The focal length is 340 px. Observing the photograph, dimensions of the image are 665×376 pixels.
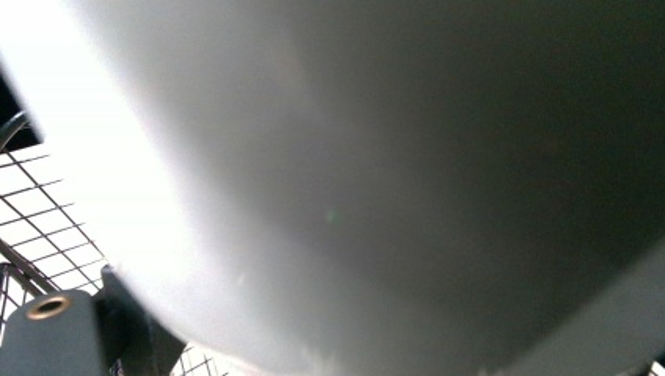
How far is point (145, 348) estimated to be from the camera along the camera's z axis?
0.229ft

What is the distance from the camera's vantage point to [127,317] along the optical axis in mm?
70

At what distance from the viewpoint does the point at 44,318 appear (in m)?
0.060

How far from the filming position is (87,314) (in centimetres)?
6.1
